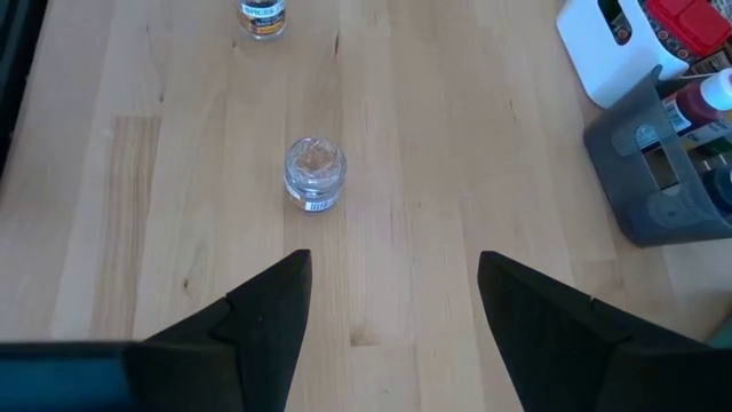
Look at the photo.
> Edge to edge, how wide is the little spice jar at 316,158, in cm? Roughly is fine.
Approx. 4 cm.
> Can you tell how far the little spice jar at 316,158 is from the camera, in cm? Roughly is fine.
Approx. 24 cm.
